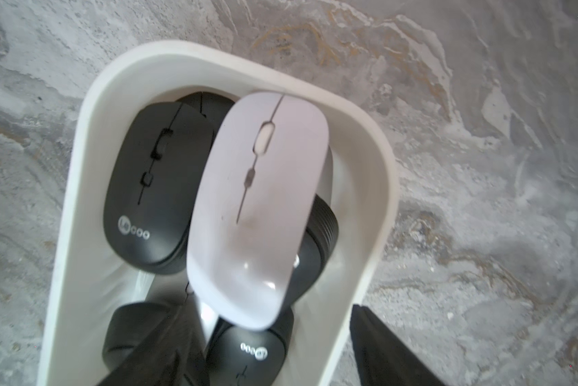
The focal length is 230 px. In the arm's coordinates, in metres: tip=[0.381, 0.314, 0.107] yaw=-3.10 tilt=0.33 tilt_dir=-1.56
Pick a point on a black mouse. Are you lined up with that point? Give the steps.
Black mouse: at (245, 355)
Spot straight below the gripper: (273, 305)
Gap right in the picture ≈ -0.019 m
Gap up in the picture ≈ -0.076 m
Picture right, in the arm's axes = (cos(yaw), sin(yaw)) = (cos(-3.10), sin(-3.10)) = (-0.999, -0.042)
Picture up, in the arm's axes = (-sin(yaw), cos(yaw)) = (0.042, -0.999)
Move = gap right × picture right + gap up × picture up = -0.019 × (-0.999, -0.042) + (-0.076) × (0.042, -0.999) = (0.016, 0.077) m
New position = tip + move = (0.381, 0.314) + (0.016, 0.077) = (0.397, 0.391) m
Distance to move = √(0.016² + 0.077²) = 0.079 m
Lined up (within 0.02 m)? 0.079 ≥ 0.02, so no
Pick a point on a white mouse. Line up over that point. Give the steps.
White mouse: at (268, 151)
Spot straight below the gripper: (273, 305)
Gap right in the picture ≈ -0.002 m
Gap up in the picture ≈ 0.064 m
Picture right, in the arm's axes = (cos(yaw), sin(yaw)) = (cos(-3.10), sin(-3.10)) = (-0.999, -0.042)
Picture up, in the arm's axes = (-sin(yaw), cos(yaw)) = (0.042, -0.999)
Move = gap right × picture right + gap up × picture up = -0.002 × (-0.999, -0.042) + 0.064 × (0.042, -0.999) = (0.005, -0.064) m
New position = tip + move = (0.381, 0.314) + (0.005, -0.064) = (0.386, 0.250) m
Distance to move = √(0.005² + (-0.064)²) = 0.064 m
Lined up already (within 0.02 m)? 0.064 ≥ 0.02, so no
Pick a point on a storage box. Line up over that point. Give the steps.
Storage box: at (164, 70)
Spot straight below the gripper: (273, 305)
Gap right in the picture ≈ -0.056 m
Gap up in the picture ≈ 0.101 m
Picture right, in the arm's axes = (cos(yaw), sin(yaw)) = (cos(-3.10), sin(-3.10)) = (-0.999, -0.042)
Picture up, in the arm's axes = (-sin(yaw), cos(yaw)) = (0.042, -0.999)
Move = gap right × picture right + gap up × picture up = -0.056 × (-0.999, -0.042) + 0.101 × (0.042, -0.999) = (0.060, -0.099) m
New position = tip + move = (0.381, 0.314) + (0.060, -0.099) = (0.441, 0.215) m
Distance to move = √(0.060² + (-0.099)²) = 0.116 m
Lined up already (within 0.02 m)? 0.116 ≥ 0.02, so no
